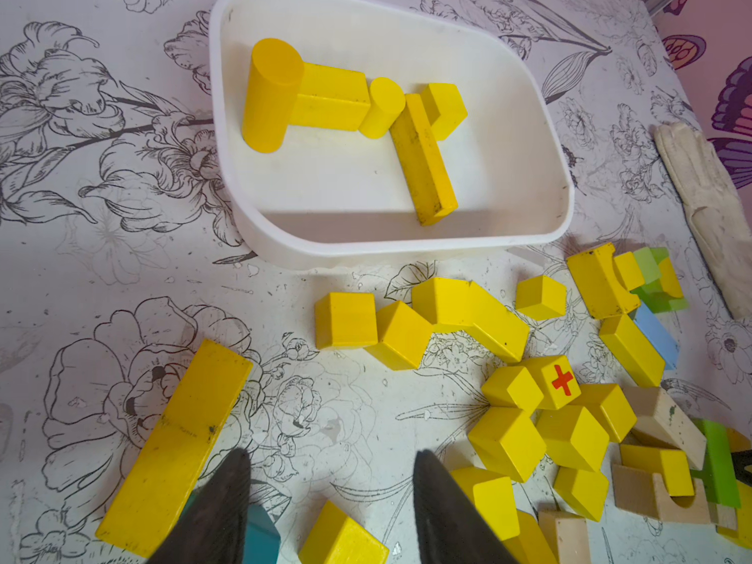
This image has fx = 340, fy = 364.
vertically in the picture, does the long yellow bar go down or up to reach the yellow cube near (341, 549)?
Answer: down
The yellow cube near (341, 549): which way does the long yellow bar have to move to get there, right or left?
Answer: right
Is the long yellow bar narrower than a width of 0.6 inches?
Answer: no
